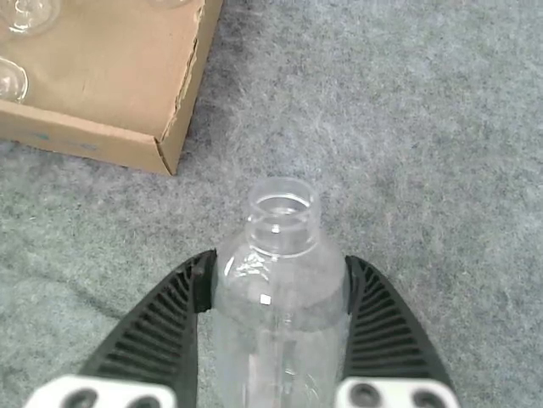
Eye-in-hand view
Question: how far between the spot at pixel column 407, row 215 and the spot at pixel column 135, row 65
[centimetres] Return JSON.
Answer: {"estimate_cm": 18.9}

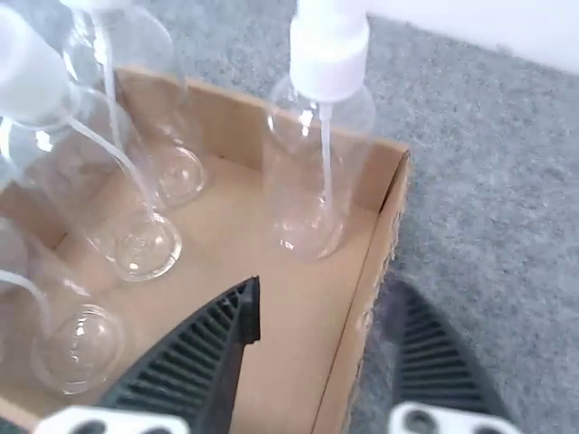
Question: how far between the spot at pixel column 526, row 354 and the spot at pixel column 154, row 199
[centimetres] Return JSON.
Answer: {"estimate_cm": 20.7}

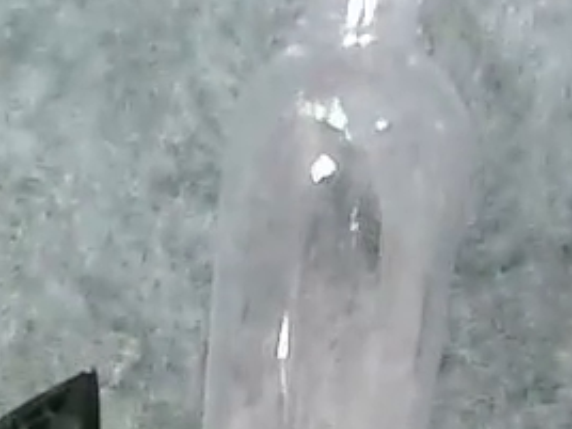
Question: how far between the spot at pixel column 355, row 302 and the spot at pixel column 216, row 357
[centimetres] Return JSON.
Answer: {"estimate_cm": 3.0}

